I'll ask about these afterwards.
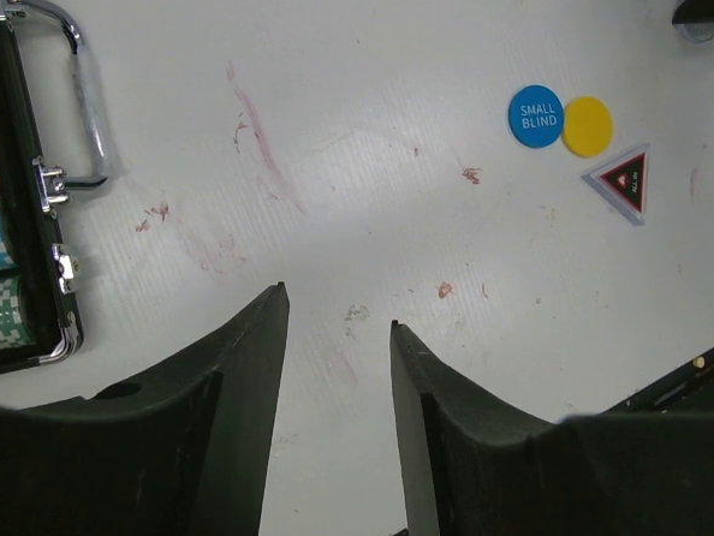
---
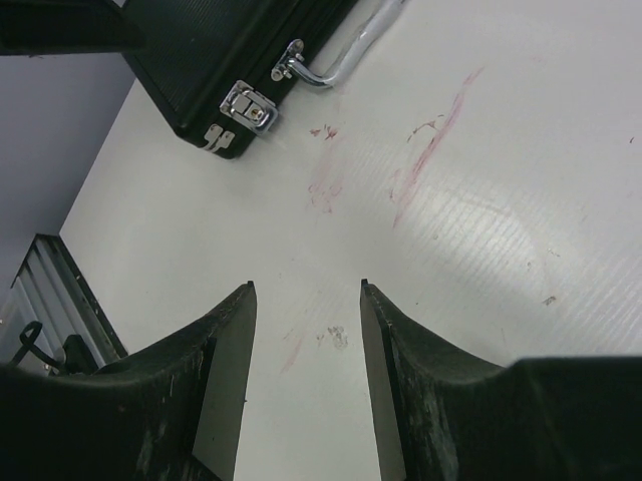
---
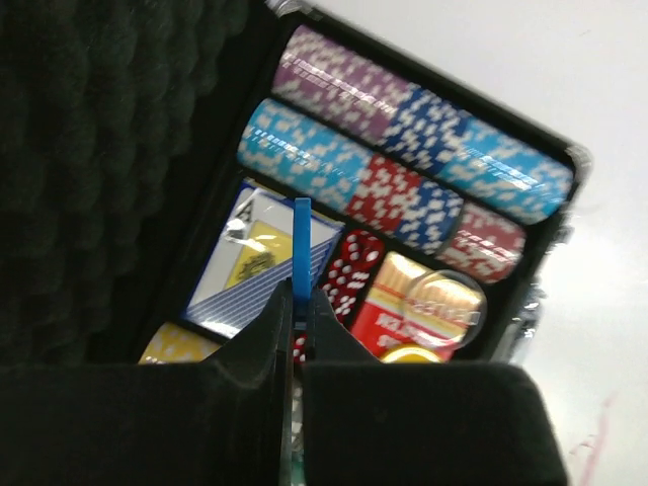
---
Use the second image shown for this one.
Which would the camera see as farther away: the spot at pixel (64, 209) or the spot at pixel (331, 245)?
spot at pixel (64, 209)

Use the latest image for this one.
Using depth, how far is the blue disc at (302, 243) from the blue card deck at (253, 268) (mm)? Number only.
110

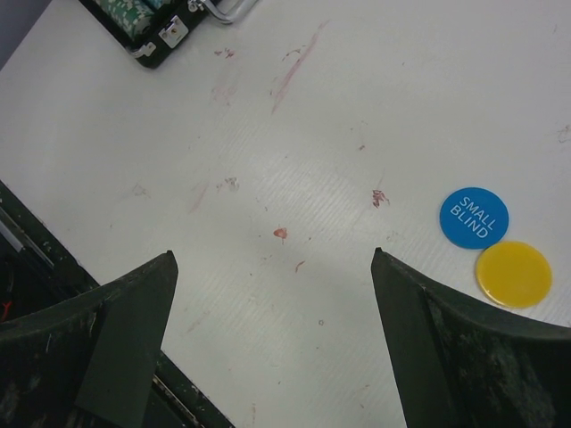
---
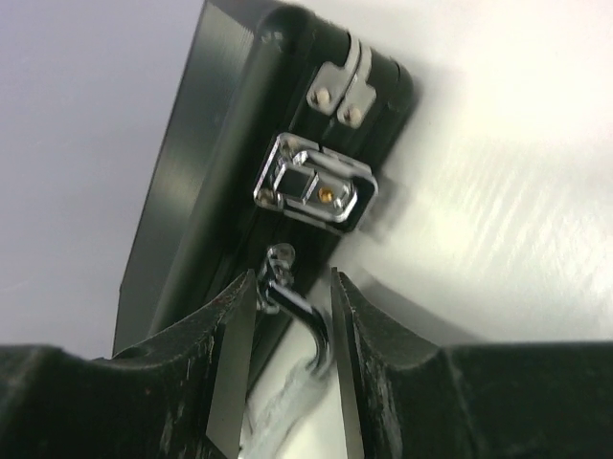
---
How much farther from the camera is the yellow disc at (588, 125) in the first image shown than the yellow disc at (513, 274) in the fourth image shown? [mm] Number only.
136

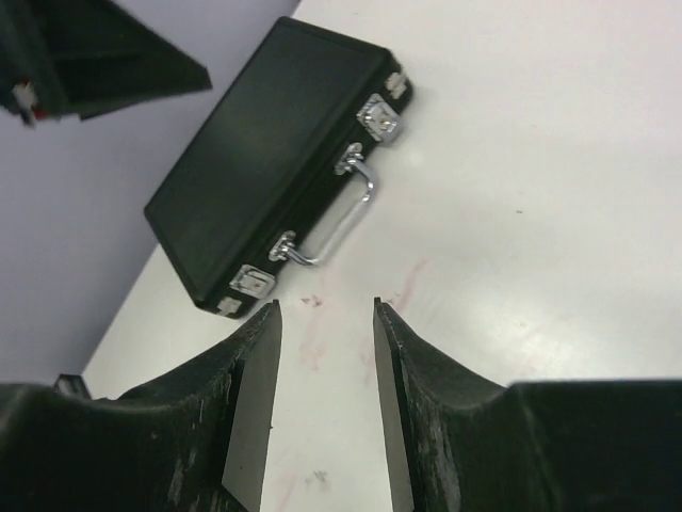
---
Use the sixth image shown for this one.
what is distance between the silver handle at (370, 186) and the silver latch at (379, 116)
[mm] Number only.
64

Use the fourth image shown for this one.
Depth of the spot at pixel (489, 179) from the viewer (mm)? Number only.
282

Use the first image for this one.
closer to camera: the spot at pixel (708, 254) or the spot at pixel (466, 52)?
spot at pixel (466, 52)

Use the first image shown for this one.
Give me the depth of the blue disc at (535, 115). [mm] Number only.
381

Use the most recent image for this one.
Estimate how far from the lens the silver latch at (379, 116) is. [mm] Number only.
385

